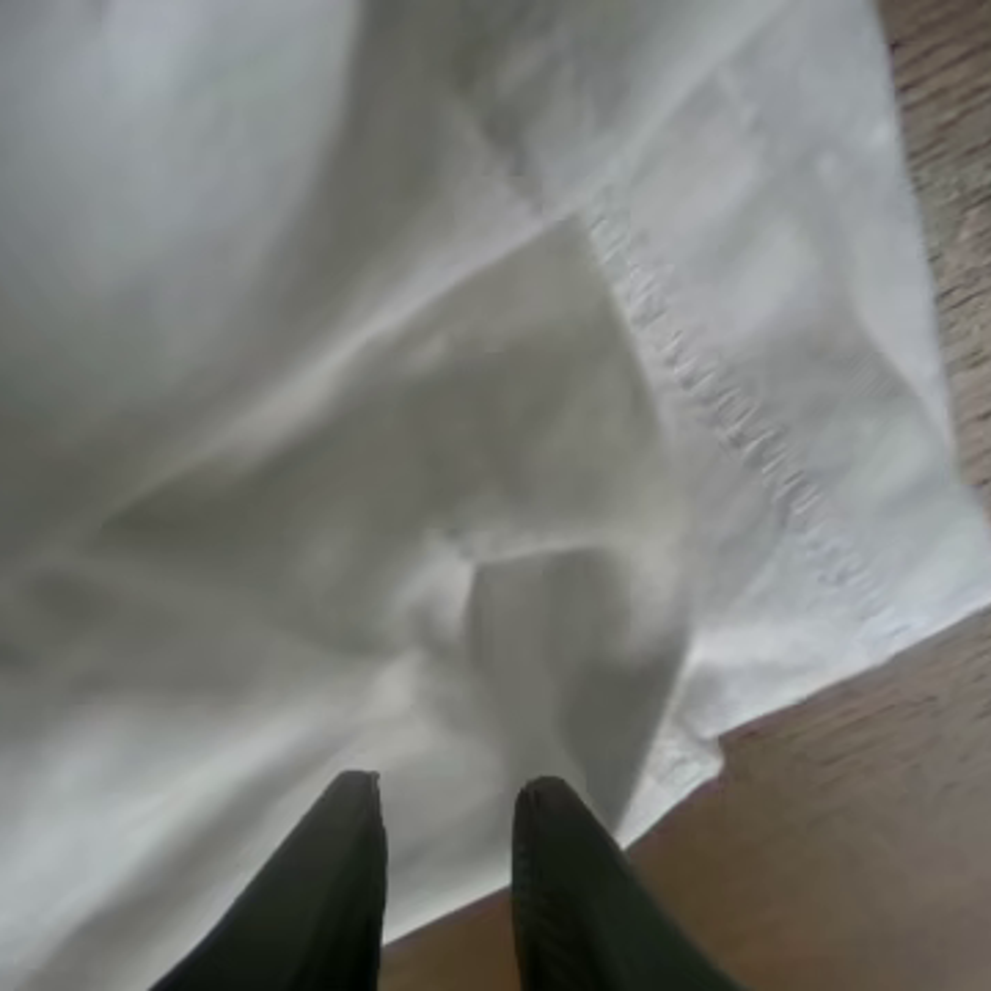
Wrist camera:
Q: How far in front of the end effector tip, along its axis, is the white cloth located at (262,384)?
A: 1.8 cm
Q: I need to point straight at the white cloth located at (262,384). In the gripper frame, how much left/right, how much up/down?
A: 1.9 cm left / 4.2 cm up
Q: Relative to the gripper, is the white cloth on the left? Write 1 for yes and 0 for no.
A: 1
